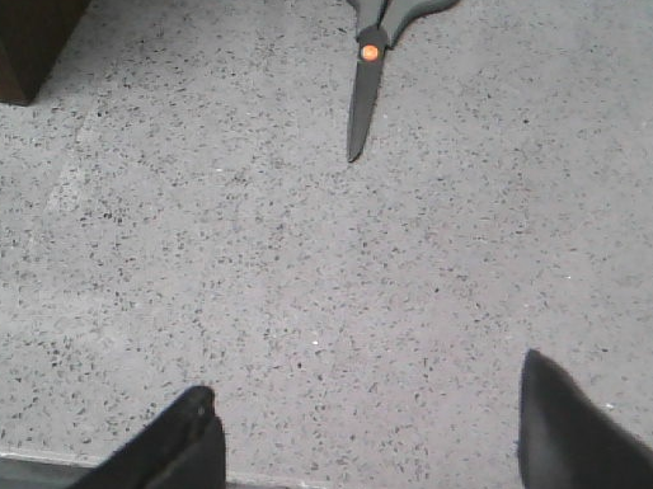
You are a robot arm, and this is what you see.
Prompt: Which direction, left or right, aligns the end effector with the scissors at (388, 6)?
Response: Going by the photo, right.

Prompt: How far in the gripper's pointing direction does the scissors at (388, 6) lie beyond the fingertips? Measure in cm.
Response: Close to 32.8 centimeters.

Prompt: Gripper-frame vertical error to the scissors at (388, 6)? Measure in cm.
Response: It's 7.9 centimeters up in the gripper's frame.

